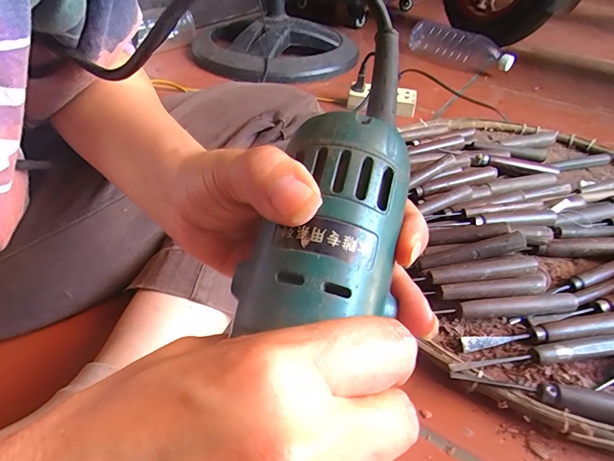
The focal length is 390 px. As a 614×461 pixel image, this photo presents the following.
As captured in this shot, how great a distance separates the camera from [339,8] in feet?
4.07

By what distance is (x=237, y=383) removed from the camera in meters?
0.09

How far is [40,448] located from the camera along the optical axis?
8.9 centimetres

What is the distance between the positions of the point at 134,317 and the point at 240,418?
0.25 m

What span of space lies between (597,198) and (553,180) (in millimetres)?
60

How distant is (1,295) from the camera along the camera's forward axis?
0.30 meters

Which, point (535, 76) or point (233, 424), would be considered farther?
point (535, 76)

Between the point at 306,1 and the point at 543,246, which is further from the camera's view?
the point at 306,1

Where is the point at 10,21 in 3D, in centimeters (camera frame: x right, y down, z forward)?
(-13.5, -9.4, 17.9)

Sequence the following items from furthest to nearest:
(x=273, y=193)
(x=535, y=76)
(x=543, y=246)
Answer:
(x=535, y=76) → (x=543, y=246) → (x=273, y=193)

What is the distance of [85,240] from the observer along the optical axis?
0.32 meters

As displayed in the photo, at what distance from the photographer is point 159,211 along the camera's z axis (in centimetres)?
21.0

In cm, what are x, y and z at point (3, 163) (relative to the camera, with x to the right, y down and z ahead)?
(-16.4, -3.5, 20.8)

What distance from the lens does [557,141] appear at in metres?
0.65

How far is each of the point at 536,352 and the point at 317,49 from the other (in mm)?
862

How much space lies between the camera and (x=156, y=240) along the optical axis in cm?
35.7

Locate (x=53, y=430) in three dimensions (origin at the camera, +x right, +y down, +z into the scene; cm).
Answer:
(-6.4, 5.0, 9.3)

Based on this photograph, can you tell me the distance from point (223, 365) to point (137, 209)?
279 millimetres

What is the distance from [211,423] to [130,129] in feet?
0.68

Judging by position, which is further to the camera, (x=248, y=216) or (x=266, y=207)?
(x=248, y=216)

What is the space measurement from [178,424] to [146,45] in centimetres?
18.4

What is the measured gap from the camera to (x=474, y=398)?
0.32 metres

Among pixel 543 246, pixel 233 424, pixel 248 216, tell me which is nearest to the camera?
pixel 233 424
